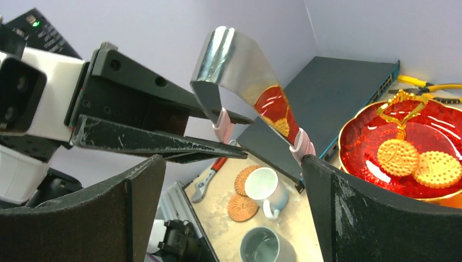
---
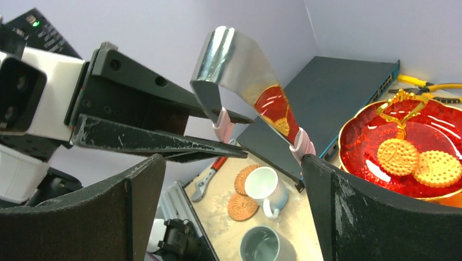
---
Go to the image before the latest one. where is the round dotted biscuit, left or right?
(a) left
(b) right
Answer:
b
